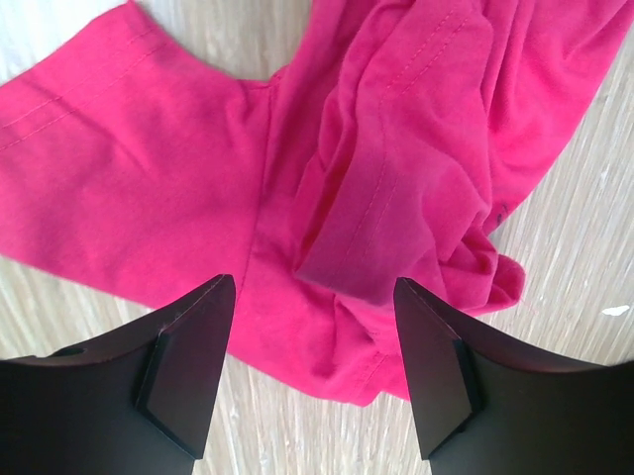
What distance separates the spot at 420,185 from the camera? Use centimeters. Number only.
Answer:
15.9
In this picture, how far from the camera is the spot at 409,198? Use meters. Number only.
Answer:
0.157
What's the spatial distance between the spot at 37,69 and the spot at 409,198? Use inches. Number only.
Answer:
6.2
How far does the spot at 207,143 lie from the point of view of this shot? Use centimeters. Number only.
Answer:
17.7
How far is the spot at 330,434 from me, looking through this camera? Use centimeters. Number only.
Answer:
32.1
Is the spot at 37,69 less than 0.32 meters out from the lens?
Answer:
Yes
